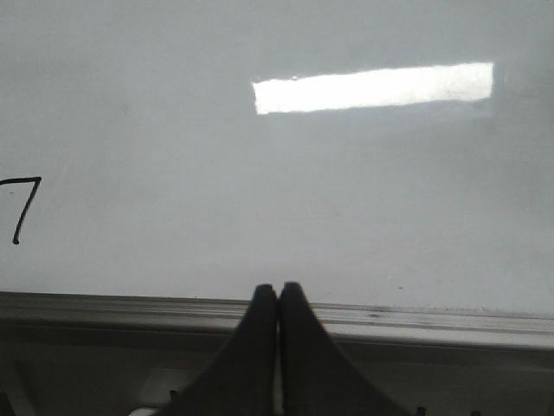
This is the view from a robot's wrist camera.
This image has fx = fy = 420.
(1) How far is pixel (387, 269) from where the picture was taken?
Solution: Around 0.255 m.
(2) How far off is pixel (202, 140) from whoever took this picture?
Solution: Around 0.294 m.
(3) Checking: how far is pixel (312, 101) from my camera right now?
Solution: Around 0.289 m.
(4) Tell me the distance from the viewpoint to pixel (202, 259).
Solution: Around 0.273 m.
(5) what is distance of pixel (128, 201) to the camera
Solution: Around 0.291 m.
